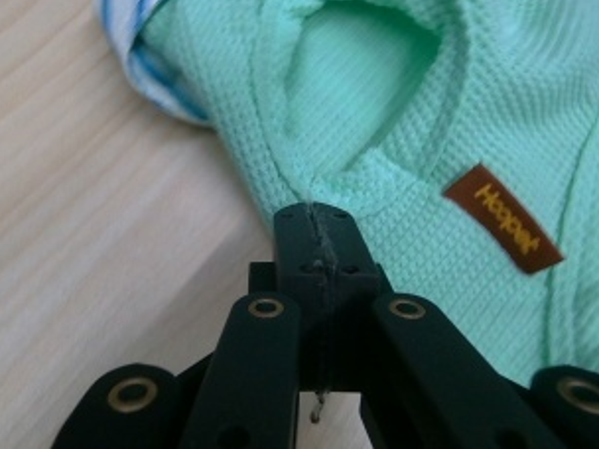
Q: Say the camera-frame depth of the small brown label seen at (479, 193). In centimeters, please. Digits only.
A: 11
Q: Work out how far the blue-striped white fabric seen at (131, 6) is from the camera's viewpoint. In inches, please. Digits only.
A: 5
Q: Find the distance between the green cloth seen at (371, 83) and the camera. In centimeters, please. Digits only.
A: 13
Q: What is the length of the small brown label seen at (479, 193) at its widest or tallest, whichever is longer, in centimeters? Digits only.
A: 3
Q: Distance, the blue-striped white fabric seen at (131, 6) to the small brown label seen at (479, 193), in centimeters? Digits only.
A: 11
